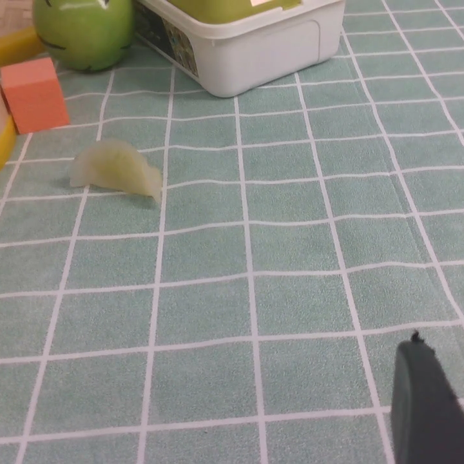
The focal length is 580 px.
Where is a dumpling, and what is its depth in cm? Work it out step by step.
Position in the image: (108, 166)
Edge pixels: (74, 159), (161, 174)
Size in pixels = sqrt((161 - 74)^2 + (174 - 159)^2) = 88 px
Physical size ≈ 5.2 cm
Depth = focal length * physical size / size in pixels = 580 * 5.2 / 88 = 34.3 cm
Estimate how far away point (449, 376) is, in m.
0.25
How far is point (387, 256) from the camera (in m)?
0.30
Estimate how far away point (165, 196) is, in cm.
34.9
